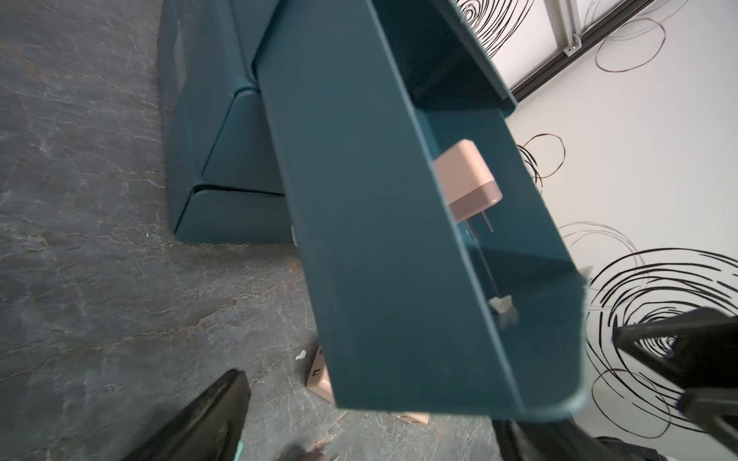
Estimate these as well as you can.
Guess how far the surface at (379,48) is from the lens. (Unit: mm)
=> 72 millimeters
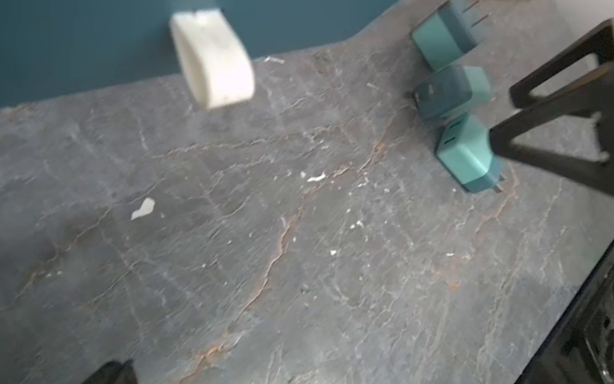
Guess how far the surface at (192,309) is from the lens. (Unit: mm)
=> 199 millimeters
